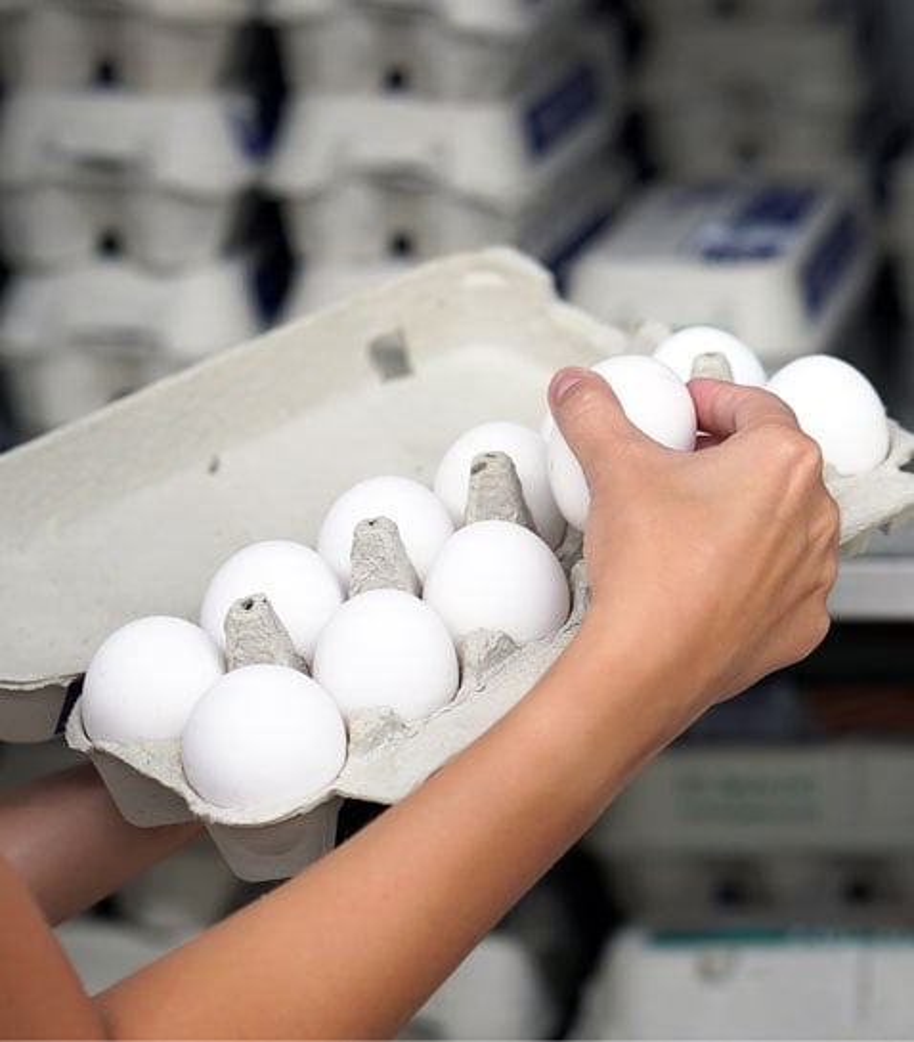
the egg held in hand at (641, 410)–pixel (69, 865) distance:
23.9 cm
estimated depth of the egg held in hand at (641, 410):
94.6 cm
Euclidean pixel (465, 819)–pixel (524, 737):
2.8 cm
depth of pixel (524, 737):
85.8 cm
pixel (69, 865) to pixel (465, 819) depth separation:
14.6 cm
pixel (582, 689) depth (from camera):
85.8 cm
